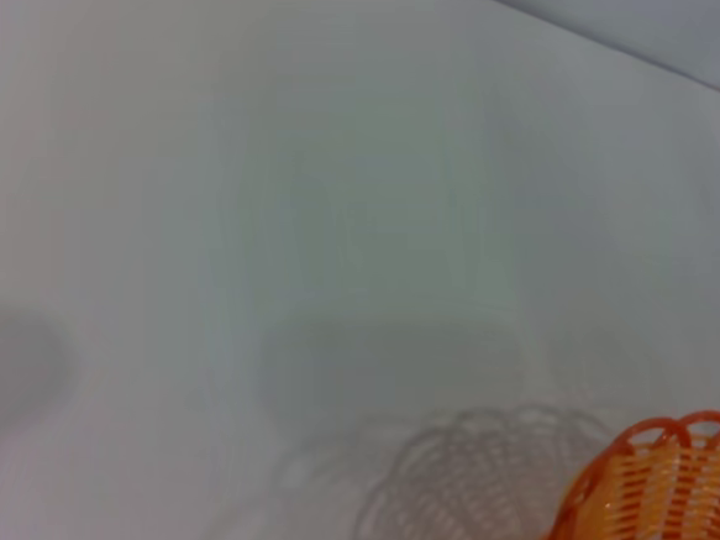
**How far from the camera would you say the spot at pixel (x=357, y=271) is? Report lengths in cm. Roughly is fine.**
27cm.

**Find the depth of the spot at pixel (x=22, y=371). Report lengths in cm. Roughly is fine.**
20cm.

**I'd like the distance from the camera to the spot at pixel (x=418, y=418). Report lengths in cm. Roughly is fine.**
26cm.

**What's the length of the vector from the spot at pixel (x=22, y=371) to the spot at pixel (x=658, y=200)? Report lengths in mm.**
347mm.

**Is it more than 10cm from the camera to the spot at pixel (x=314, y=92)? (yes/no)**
Yes.

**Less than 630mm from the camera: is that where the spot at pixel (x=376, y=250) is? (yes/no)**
Yes.

